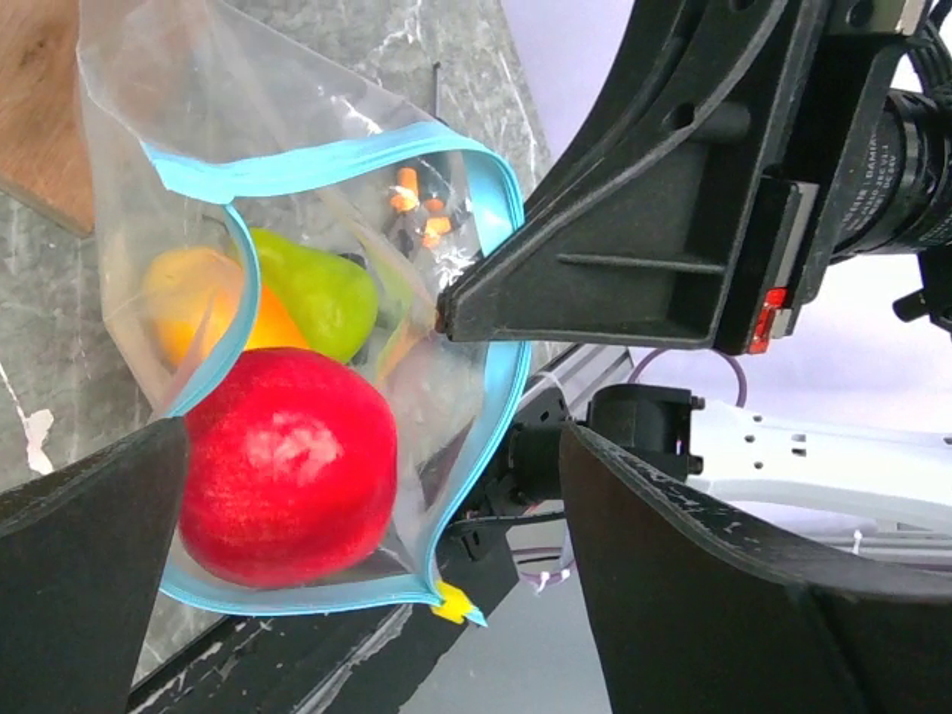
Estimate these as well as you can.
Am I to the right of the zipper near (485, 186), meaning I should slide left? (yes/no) No.
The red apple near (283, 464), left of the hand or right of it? Left.
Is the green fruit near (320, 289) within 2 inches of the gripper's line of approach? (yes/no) No.
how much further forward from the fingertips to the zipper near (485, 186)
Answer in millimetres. 61 millimetres.
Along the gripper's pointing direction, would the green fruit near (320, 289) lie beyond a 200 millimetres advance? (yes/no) No.
